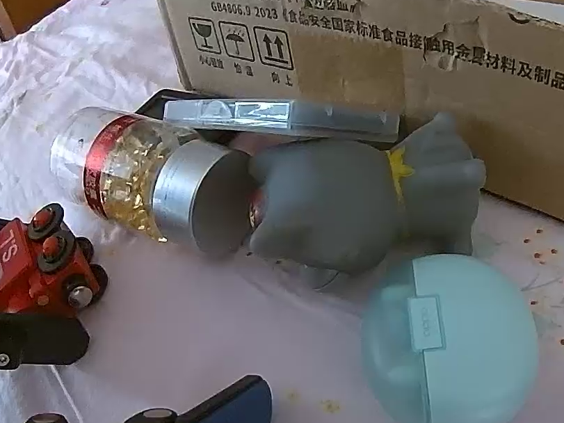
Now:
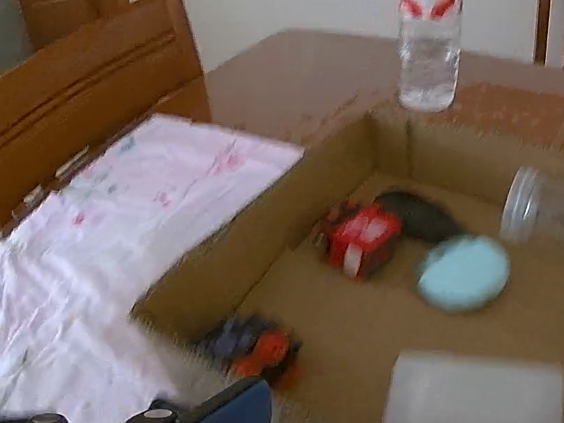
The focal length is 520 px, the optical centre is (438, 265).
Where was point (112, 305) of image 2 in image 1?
[127, 41]
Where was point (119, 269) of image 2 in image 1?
[139, 20]
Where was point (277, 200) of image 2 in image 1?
out of view
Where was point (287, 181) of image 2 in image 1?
out of view
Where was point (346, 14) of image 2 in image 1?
out of view
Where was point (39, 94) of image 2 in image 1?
out of view
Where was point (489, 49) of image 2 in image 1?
out of view
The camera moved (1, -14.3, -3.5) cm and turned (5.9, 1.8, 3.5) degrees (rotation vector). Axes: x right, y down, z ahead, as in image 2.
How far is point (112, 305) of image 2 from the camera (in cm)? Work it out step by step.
Same point in image 1: (127, 41)
Lens distortion: too large to triangulate
Depth ≈ 33.5 cm
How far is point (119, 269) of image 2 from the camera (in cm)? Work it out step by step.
Same point in image 1: (139, 20)
Lens distortion: too large to triangulate
Depth ≈ 36.0 cm
